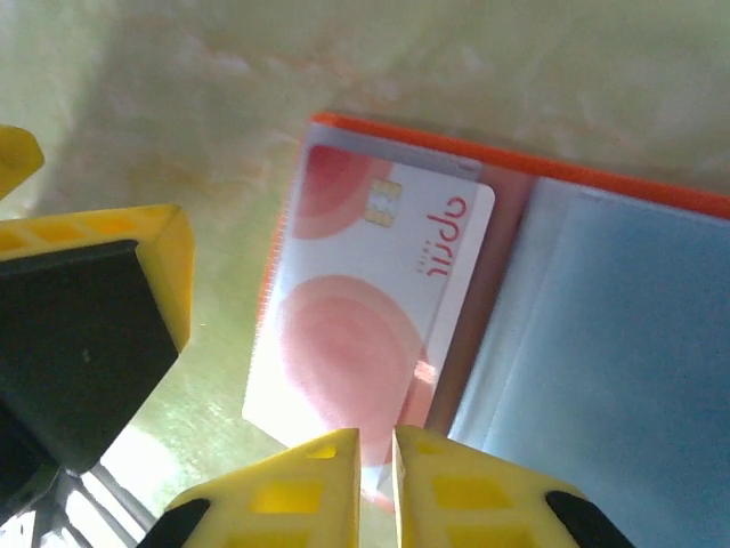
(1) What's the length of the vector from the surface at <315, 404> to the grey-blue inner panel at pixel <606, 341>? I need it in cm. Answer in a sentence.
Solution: Measured point to point, the surface at <315, 404> and the grey-blue inner panel at pixel <606, 341> are 8 centimetres apart.
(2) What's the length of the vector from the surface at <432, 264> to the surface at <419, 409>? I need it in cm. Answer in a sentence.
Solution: Measured point to point, the surface at <432, 264> and the surface at <419, 409> are 4 centimetres apart.
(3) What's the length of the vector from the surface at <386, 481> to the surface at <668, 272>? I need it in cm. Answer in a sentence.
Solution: Measured point to point, the surface at <386, 481> and the surface at <668, 272> are 9 centimetres apart.
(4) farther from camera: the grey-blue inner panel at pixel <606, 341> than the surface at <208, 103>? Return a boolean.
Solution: false
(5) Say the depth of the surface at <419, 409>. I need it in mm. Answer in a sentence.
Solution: The z-distance from the camera to the surface at <419, 409> is 113 millimetres.
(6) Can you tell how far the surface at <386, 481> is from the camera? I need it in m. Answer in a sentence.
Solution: Relative to the camera, the surface at <386, 481> sits at a depth of 0.12 metres.
